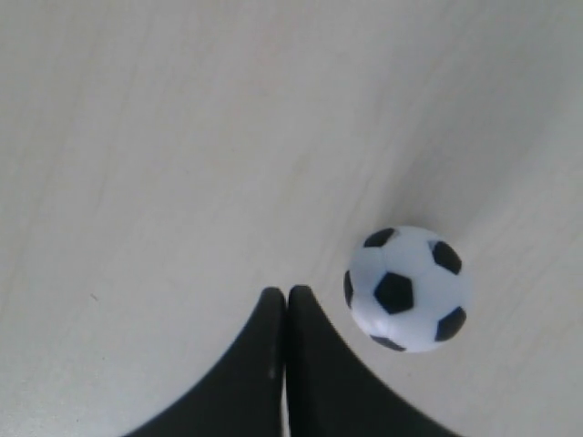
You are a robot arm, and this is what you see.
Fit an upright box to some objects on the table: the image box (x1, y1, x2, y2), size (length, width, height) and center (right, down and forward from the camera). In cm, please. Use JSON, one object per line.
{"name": "black and white ball", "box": [344, 227, 470, 352], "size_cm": [3.0, 2.8, 3.5], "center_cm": [3.1, 1.6, 13.0]}

